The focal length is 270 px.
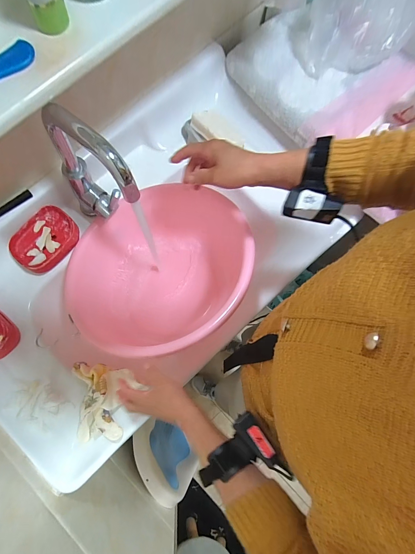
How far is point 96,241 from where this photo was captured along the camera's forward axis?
56.8 cm

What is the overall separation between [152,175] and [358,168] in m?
0.421

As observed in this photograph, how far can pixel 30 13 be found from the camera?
1.066ft

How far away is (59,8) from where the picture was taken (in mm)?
334

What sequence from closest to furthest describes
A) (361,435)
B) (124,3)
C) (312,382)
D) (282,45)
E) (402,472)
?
1. (402,472)
2. (361,435)
3. (312,382)
4. (124,3)
5. (282,45)

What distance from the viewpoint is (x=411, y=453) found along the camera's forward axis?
0.472 feet

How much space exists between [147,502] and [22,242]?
0.684m

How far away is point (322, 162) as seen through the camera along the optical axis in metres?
0.383

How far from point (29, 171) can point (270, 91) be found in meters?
0.477

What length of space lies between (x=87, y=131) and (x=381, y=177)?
35.6 cm

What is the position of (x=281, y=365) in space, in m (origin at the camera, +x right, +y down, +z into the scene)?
(0.069, 0.091, 0.254)

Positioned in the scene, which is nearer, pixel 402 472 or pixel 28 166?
pixel 402 472

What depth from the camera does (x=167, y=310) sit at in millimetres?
565

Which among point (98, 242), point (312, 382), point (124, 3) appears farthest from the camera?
point (98, 242)

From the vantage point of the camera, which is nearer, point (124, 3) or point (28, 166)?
point (124, 3)

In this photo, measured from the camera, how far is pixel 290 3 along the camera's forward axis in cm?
52.2

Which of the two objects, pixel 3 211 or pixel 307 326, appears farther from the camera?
pixel 3 211

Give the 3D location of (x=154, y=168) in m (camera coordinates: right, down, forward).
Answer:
(-0.126, -0.221, 0.640)

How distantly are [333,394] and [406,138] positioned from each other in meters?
0.308

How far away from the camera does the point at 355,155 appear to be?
0.373 meters

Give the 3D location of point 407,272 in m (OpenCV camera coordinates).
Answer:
(0.143, 0.003, 0.215)

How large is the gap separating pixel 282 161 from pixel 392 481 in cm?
37.0

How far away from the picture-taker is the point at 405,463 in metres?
0.143
